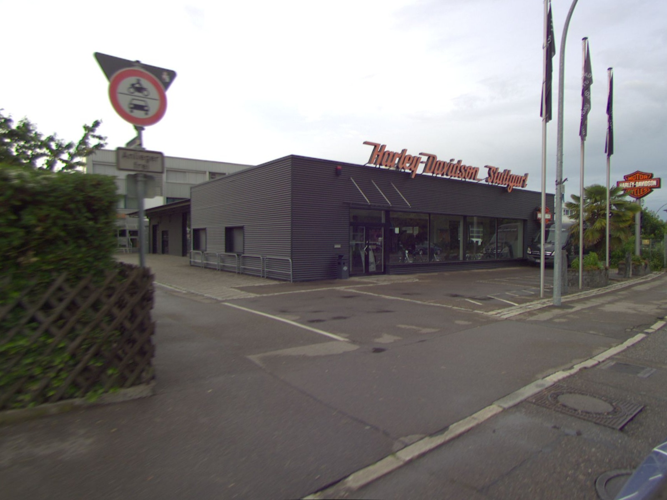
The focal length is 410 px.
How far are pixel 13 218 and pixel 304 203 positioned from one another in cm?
1176

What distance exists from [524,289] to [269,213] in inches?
361

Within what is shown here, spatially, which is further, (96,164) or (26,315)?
(96,164)

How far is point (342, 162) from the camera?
15758mm

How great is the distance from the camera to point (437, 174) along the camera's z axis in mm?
19089

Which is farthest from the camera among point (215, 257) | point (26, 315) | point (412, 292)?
point (215, 257)

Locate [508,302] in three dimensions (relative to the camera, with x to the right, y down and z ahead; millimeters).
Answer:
(4179, 1219, 9908)

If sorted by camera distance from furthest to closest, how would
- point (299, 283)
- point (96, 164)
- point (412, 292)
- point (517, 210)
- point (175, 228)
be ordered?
1. point (96, 164)
2. point (175, 228)
3. point (517, 210)
4. point (299, 283)
5. point (412, 292)

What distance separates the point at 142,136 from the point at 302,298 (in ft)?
21.6

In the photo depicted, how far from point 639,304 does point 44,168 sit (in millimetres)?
12224

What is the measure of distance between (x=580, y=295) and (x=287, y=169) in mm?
9992

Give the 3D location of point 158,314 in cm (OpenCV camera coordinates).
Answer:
(-342, 122, 812)

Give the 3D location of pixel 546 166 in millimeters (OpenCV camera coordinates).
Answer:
(5731, -2153, 11117)

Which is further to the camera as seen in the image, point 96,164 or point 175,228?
point 96,164

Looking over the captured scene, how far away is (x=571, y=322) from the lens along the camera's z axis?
25.7 feet

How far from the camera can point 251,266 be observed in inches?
679

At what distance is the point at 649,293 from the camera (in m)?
12.5

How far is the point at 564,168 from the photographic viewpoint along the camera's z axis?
9693 mm

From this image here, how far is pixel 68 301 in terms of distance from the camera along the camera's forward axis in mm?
3419

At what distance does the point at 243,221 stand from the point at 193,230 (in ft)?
21.6

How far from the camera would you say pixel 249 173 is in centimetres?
1707

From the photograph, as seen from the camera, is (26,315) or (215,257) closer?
(26,315)

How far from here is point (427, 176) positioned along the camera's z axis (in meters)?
18.7
